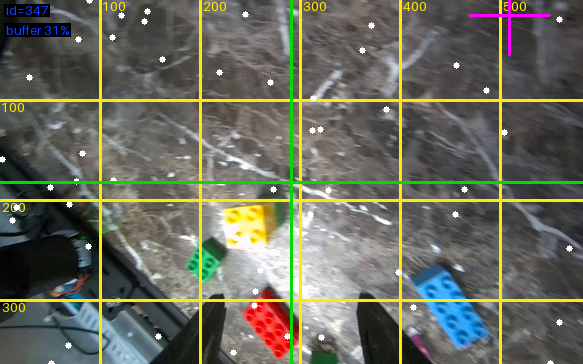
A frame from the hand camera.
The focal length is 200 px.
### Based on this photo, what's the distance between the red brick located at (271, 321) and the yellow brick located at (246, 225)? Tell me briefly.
It's about 11.7 cm.

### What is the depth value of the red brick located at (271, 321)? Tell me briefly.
Roughly 23.0 cm.

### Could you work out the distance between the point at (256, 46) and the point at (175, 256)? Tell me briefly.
Approximately 26.1 cm.

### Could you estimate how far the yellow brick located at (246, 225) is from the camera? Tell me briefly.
Roughly 18.7 cm.

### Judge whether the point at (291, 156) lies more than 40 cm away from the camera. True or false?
False.

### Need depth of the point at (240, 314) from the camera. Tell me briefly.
25.6 cm or so.

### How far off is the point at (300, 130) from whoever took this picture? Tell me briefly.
Around 22.9 cm.

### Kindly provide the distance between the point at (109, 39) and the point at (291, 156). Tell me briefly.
It comes to 28.0 cm.

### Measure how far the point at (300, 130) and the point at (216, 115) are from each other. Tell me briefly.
Around 10.3 cm.

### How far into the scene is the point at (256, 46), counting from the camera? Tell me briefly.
Looks like 23.2 cm.

